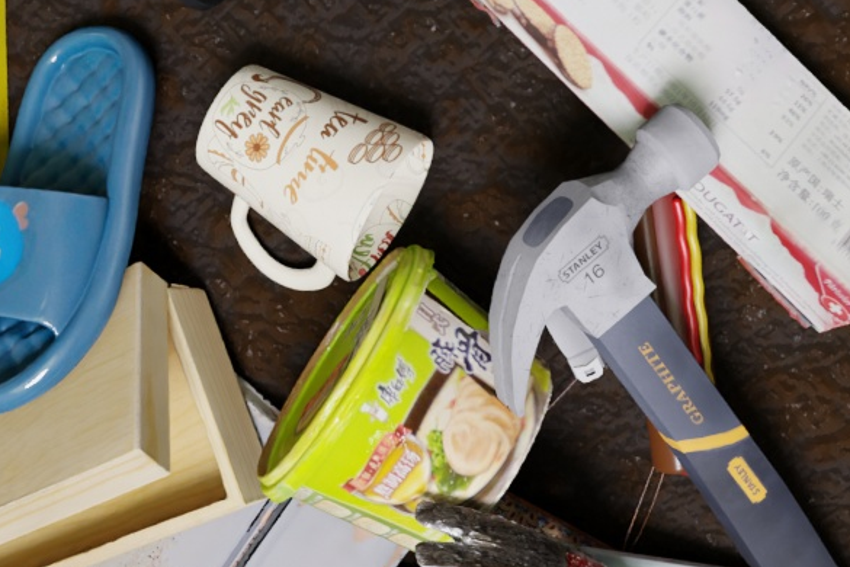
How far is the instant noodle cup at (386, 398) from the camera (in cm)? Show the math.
Endpoints: (431, 251), (273, 502)
True span ≈ 14.8 cm
Span in the image = √((431 - 273)² + (502 - 251)²) = 297 px
Focal length ≈ 1330 px
Distance = focal length · true span / span in the image = 1330 · 14.8 / 297 = 66.3 cm
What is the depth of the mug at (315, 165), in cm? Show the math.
Endpoints: (196, 142), (400, 230)
True span ≈ 11.4 cm
Span in the image = √((400 - 196)² + (230 - 142)²) = 222 px
Distance = focal length · true span / span in the image = 1330 · 11.4 / 222 = 68.3 cm
